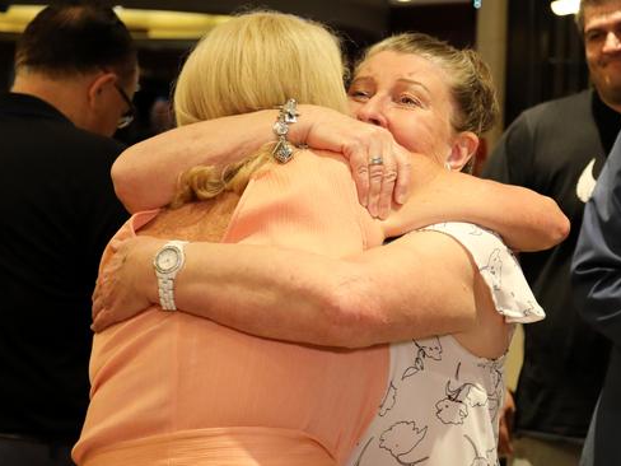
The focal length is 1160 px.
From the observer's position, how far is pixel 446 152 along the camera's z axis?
2.17 m

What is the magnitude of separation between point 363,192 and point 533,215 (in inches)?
13.6

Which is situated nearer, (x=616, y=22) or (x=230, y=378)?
(x=230, y=378)

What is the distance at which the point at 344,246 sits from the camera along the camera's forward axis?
1.69 metres

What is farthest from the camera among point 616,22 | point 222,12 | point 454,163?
point 222,12

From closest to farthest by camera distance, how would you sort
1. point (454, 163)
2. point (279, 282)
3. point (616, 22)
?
point (279, 282), point (454, 163), point (616, 22)

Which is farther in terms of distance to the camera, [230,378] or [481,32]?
[481,32]

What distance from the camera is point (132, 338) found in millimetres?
1745

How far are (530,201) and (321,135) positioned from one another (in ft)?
1.40

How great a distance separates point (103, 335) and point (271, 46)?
1.72 ft

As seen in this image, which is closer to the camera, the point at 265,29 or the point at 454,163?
the point at 265,29

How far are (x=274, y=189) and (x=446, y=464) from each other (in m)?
0.51

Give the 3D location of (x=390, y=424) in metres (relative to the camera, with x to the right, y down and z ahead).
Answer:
(0.12, 0.29, 1.79)

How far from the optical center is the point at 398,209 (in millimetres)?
1854

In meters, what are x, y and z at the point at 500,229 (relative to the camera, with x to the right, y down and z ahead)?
(0.31, -0.01, 1.89)

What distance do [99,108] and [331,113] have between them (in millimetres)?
1666

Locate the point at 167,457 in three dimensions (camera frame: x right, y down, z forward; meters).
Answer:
(-0.20, 0.32, 1.65)

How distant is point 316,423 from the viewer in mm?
1678

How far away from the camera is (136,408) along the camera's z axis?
1.68 meters

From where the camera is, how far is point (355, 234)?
1.72 m

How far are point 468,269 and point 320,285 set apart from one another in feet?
0.92

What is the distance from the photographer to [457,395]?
6.01ft

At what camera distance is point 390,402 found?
1769 mm
